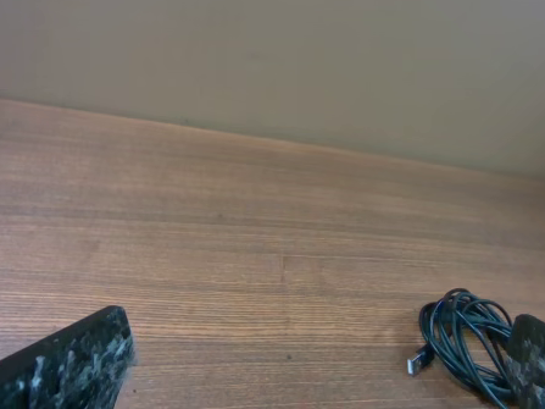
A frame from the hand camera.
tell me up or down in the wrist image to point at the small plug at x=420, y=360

In the picture, down.

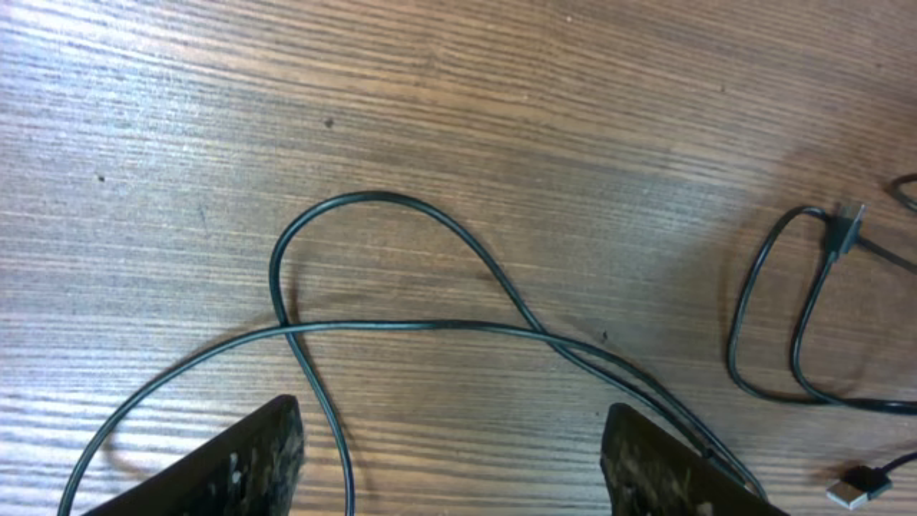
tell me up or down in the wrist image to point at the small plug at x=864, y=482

In the picture, down.

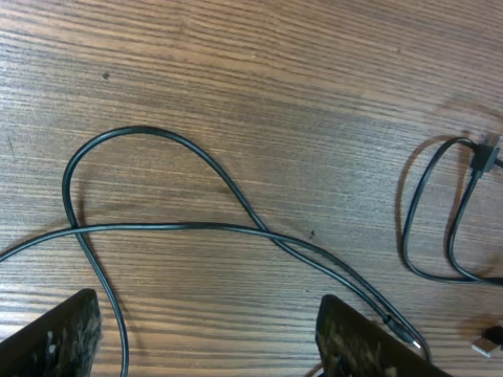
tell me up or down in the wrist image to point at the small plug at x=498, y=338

In the picture, down.

